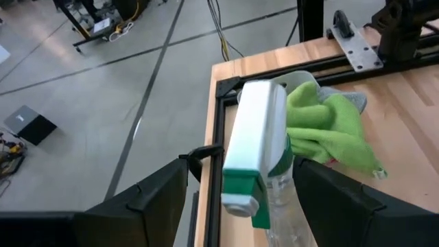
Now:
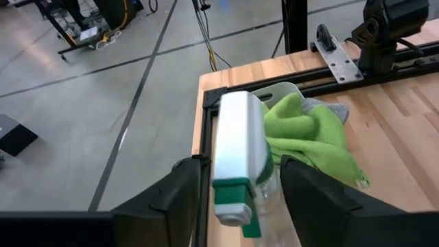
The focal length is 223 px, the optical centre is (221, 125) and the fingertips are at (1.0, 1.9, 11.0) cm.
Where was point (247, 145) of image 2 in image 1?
[264, 135]
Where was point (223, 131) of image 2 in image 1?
[240, 121]
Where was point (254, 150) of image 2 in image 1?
[271, 141]
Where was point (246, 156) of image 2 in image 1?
[260, 148]
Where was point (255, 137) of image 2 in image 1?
[274, 127]
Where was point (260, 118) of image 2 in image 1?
[283, 107]
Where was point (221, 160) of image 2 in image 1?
[234, 151]
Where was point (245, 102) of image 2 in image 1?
[268, 91]
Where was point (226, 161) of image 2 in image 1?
[238, 151]
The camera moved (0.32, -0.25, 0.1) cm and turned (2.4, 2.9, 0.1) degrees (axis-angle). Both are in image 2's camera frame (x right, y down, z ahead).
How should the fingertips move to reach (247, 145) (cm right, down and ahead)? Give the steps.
Match in image 1: (264, 135)
Lens distortion: small
With the camera's turn undone = (264, 135) rotated by (-2.4, -2.9, -0.1) degrees = (253, 144)
Parallax in x = 253 - 247 = 6 px, too small to triangulate
Depth ≈ 10.3 cm
Right of the camera = (x - centre x) · depth / focal length = (247 - 221) · 10.3 / 223 = 1.2 cm
Down from the camera = (y - centre y) · depth / focal length = (145 - 125) · 10.3 / 223 = 0.9 cm
From the fingertips = (right, down, depth) - fingertips = (1.2, 0.9, 10.3) - (1.0, 1.9, 11.0) = (0.2, -1.0, -0.7) cm
Between the fingers? maybe
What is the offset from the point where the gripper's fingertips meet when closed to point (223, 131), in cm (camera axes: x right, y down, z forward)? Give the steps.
Match in image 1: (240, 121)
Lens distortion: small
With the camera's turn undone = (240, 121) rotated by (-2.4, -2.9, -0.1) degrees = (229, 130)
Parallax in x = 229 - 223 = 6 px, too small to triangulate
Depth ≈ 11.1 cm
Right of the camera = (x - centre x) · depth / focal length = (223 - 221) · 11.1 / 223 = 0.1 cm
Down from the camera = (y - centre y) · depth / focal length = (131 - 125) · 11.1 / 223 = 0.3 cm
From the fingertips = (right, down, depth) - fingertips = (0.1, 0.3, 11.1) - (1.0, 1.9, 11.0) = (-0.9, -1.6, 0.1) cm
Between the fingers? maybe
